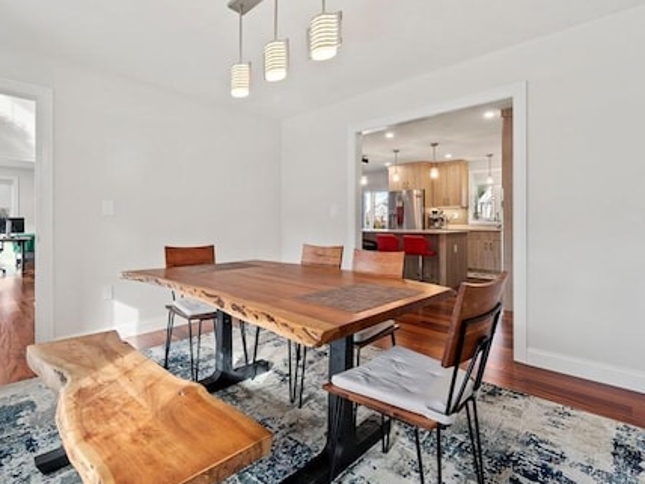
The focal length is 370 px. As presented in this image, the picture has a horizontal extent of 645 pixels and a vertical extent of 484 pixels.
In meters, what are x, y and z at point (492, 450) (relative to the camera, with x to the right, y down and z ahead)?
(0.76, 0.93, 1.75)

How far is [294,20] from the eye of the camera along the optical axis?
7.64 ft

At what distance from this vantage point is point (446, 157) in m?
7.87

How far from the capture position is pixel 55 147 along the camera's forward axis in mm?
2904

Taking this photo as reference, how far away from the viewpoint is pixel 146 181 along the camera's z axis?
3491 millimetres

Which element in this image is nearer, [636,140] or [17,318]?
[636,140]

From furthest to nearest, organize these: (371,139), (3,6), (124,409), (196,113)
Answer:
(371,139)
(196,113)
(3,6)
(124,409)

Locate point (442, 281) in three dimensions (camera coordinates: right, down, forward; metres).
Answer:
(1.67, 0.53, 5.26)

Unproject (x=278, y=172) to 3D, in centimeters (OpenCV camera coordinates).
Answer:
(-57, -89, 468)

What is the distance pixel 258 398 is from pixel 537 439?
56.3 inches

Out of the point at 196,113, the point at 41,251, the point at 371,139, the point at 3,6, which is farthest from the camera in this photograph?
the point at 371,139

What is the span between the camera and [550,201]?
2.60 meters

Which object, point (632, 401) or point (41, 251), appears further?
point (41, 251)

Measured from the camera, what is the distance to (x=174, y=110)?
3.65 m

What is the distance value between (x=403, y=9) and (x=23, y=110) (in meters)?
6.60

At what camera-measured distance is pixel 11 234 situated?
25.8ft

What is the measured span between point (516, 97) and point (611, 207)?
0.99 metres

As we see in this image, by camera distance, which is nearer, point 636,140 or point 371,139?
point 636,140

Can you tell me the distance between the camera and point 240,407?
212 cm

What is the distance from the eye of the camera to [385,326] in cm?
206

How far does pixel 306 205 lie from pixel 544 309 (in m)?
2.64

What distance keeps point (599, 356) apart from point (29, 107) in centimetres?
756

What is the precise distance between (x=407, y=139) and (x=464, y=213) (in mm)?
2854
